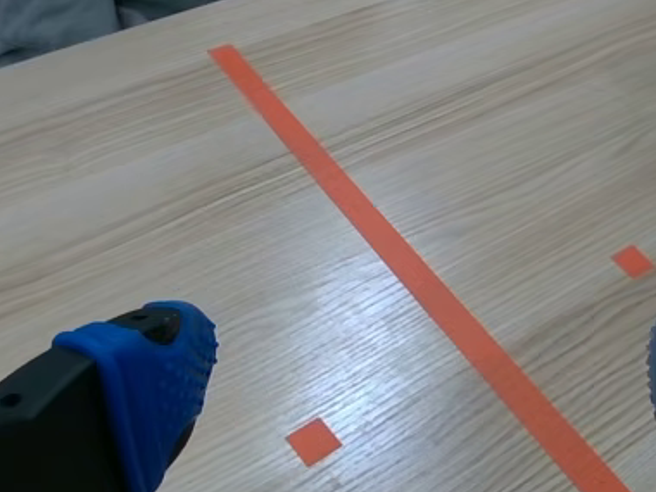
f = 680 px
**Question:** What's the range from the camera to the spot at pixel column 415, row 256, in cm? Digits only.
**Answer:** 40.3

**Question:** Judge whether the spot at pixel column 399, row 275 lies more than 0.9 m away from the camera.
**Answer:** No.

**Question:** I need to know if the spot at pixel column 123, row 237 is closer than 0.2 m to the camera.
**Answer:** No.

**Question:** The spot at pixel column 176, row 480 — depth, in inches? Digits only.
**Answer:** 12.4

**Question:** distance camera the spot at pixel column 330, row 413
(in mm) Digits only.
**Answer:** 336

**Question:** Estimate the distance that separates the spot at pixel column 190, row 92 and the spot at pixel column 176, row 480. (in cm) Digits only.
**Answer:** 30.1

